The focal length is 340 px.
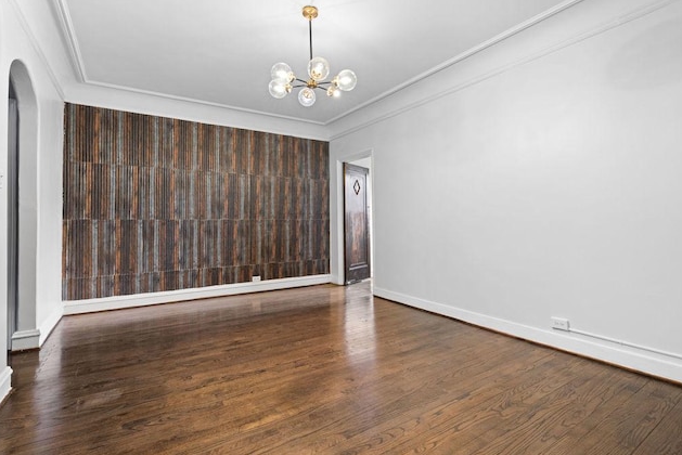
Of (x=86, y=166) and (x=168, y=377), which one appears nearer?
(x=168, y=377)

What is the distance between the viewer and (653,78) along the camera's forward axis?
2.59 meters

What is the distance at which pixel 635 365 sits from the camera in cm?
269

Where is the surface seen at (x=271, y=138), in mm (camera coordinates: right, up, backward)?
(-1234, 1592, -6086)

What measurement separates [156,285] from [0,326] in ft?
9.18

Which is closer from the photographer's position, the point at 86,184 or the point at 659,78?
the point at 659,78

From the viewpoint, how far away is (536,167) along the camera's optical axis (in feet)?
11.0

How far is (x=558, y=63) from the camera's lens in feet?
10.4

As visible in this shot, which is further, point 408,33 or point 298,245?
point 298,245

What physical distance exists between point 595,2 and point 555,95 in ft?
2.44

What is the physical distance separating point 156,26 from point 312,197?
3.75 meters

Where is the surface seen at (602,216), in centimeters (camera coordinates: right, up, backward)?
(221, 10, -288)

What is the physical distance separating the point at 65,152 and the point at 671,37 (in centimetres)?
637

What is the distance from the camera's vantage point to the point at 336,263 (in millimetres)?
6603

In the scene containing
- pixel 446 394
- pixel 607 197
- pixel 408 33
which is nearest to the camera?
pixel 446 394

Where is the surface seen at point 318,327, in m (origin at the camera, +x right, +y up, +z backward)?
(-0.26, -1.14, -3.88)

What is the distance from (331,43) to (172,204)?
3.33m

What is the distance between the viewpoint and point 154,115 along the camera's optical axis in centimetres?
509

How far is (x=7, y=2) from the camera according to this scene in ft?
7.82

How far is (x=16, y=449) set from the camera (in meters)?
1.78

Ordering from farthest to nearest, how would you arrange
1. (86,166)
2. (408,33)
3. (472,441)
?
(86,166)
(408,33)
(472,441)

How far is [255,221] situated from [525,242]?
13.6 ft

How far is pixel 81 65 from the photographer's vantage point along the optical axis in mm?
4029
